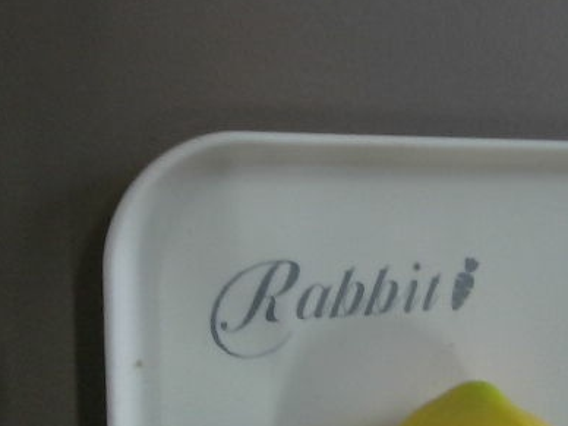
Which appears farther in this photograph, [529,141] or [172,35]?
[529,141]

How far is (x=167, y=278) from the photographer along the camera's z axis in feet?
0.636

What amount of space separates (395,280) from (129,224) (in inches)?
3.33

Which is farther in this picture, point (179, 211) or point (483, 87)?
point (483, 87)

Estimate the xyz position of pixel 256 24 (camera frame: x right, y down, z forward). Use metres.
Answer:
(-0.008, -0.055, 0.199)

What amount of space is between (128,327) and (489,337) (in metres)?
0.119

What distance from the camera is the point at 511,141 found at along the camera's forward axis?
22.3 cm

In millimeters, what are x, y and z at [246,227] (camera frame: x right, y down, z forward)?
(-11, 4, 200)

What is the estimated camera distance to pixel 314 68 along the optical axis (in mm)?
206

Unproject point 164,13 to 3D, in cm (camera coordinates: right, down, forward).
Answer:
(-3.3, -5.6, 19.1)

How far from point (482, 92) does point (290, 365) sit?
109 mm

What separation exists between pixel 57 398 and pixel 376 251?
0.102m

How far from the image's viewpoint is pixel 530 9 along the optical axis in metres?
0.229

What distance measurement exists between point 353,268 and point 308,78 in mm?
60

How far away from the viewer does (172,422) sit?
0.648 feet

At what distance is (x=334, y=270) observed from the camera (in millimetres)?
209

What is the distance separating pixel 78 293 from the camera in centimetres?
18.9

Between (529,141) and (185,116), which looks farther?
(529,141)

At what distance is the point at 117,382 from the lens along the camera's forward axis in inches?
7.45

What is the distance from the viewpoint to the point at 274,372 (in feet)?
0.675

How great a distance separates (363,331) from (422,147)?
0.061 meters
